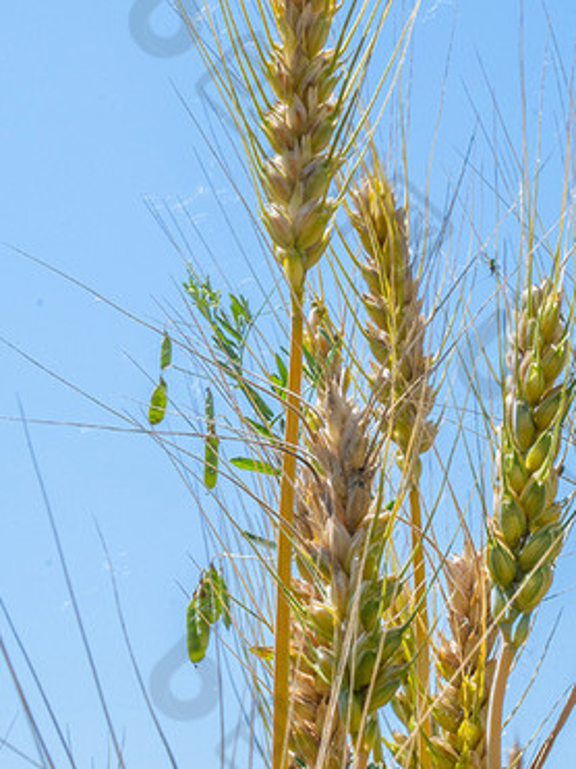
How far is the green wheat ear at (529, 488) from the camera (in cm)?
74.5
